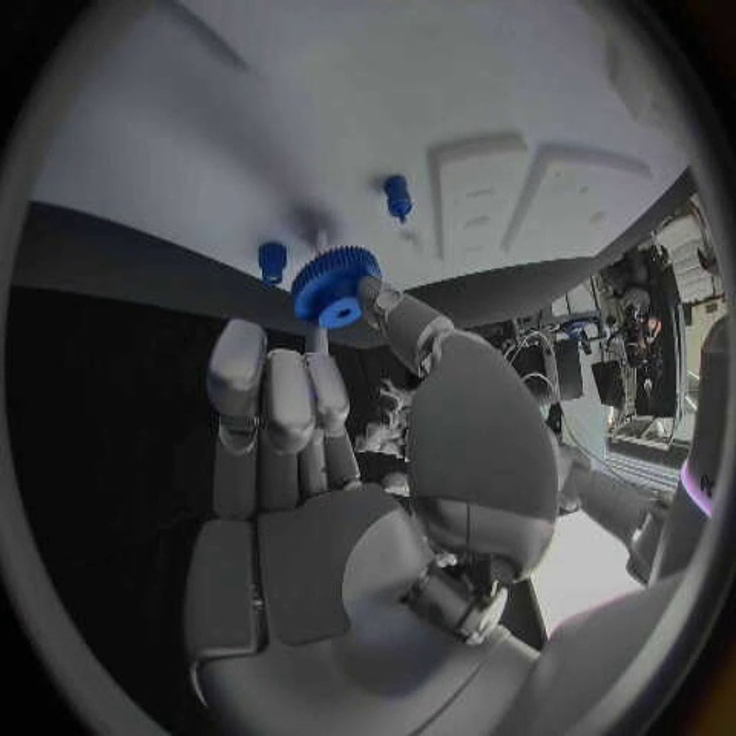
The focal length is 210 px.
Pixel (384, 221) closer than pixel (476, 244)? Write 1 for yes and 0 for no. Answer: 1
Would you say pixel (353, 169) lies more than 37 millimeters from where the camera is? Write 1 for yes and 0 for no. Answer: 1
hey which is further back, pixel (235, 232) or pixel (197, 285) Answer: My answer is pixel (197, 285).
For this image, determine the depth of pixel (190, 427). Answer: Close to 401 millimeters.
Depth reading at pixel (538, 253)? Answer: Somewhere near 164 millimeters.
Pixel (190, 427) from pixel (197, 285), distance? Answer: Close to 401 millimeters.
